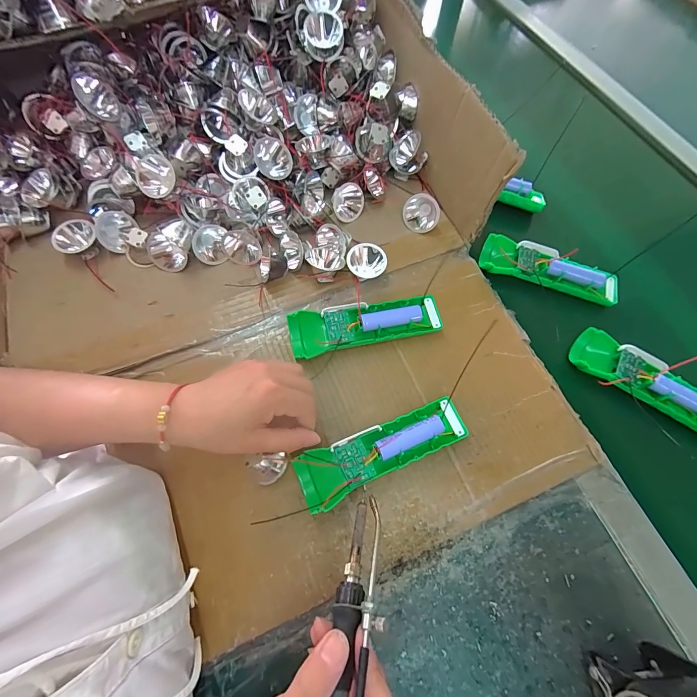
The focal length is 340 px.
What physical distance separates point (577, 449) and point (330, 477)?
0.773 ft

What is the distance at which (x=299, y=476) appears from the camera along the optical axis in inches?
12.68

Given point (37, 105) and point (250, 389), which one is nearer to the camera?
point (250, 389)

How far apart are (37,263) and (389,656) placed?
0.509m

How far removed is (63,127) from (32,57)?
20.1 cm

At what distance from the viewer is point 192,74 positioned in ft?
1.179

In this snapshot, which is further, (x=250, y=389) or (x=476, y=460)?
(x=476, y=460)

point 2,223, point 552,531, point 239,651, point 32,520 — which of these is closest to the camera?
point 32,520

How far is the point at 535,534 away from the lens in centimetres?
30.8

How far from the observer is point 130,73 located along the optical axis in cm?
37.1

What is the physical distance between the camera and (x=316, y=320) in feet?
1.170

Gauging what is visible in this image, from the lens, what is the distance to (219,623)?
27.5 centimetres

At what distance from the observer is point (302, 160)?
0.398 metres

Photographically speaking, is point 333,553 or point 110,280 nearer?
point 333,553

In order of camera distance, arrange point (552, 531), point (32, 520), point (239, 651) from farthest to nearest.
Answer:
point (552, 531) > point (239, 651) > point (32, 520)

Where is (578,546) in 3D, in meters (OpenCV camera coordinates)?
(0.203, 0.175, 0.303)

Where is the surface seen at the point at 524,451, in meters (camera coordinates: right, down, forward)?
(0.170, 0.099, 0.331)

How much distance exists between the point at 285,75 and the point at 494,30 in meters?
0.989

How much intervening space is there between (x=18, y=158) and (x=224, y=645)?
51.0 cm

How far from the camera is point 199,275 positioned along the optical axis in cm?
38.6

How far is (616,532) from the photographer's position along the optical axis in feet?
0.999

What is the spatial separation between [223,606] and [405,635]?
0.492ft

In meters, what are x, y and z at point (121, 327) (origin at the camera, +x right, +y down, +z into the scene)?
(-0.230, -0.022, 0.349)
